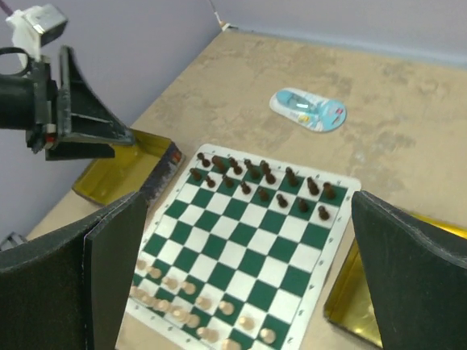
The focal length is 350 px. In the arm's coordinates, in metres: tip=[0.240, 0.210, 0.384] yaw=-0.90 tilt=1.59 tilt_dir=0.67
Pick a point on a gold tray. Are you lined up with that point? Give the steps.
Gold tray: pixel (348, 307)
Where the gripper would land if lowered vertically: below the picture
Error right in the picture ≈ 0.008 m
Error up in the picture ≈ 0.061 m
Picture right, in the arm's axes = (cos(yaw), sin(yaw)) = (cos(-0.90), sin(-0.90)) = (0.622, -0.783)
Picture up, in the arm's axes = (-sin(yaw), cos(yaw)) = (0.783, 0.622)
Move = error right × picture right + error up × picture up = 0.008 × (0.622, -0.783) + 0.061 × (0.783, 0.622) = (0.053, 0.032) m
Goal = tip + move = (0.240, 0.210) + (0.053, 0.032) = (0.293, 0.242) m
Length of the move = √(0.053² + 0.032²) = 0.062 m
Lined up (within 0.02 m)? 0.062 ≥ 0.02, so no
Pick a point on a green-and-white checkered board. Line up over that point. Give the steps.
Green-and-white checkered board: pixel (243, 247)
Where the gripper would land if lowered vertically: below the picture
Error right in the picture ≈ -0.138 m
Error up in the picture ≈ 0.169 m
Picture right, in the arm's axes = (cos(yaw), sin(yaw)) = (cos(-0.90), sin(-0.90)) = (0.622, -0.783)
Picture up, in the arm's axes = (-sin(yaw), cos(yaw)) = (0.783, 0.622)
Move = error right × picture right + error up × picture up = -0.138 × (0.622, -0.783) + 0.169 × (0.783, 0.622) = (0.046, 0.213) m
Goal = tip + move = (0.240, 0.210) + (0.046, 0.213) = (0.286, 0.423) m
Length of the move = √(0.046² + 0.213²) = 0.218 m
Lined up before moving (within 0.02 m)? 0.218 ≥ 0.02, so no
